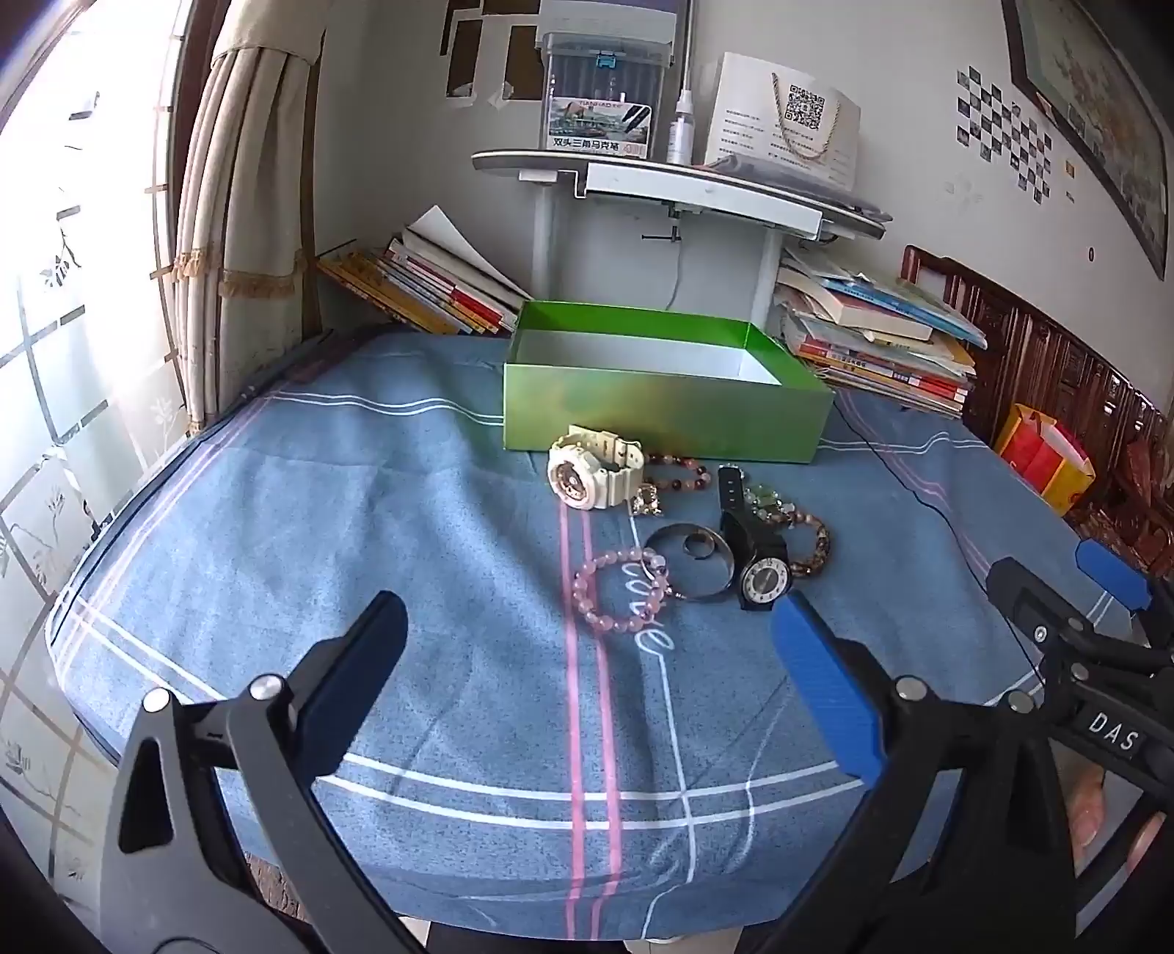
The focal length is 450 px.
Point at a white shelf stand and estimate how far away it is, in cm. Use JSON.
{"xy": [682, 191], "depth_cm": 36.4}
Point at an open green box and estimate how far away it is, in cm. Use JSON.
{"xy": [664, 410], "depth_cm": 33.8}
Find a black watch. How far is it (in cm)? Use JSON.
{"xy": [756, 565], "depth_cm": 23.0}
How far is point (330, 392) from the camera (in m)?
0.413
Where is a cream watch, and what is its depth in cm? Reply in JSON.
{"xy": [591, 470], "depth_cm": 27.9}
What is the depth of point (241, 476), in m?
0.286
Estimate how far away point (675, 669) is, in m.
0.203
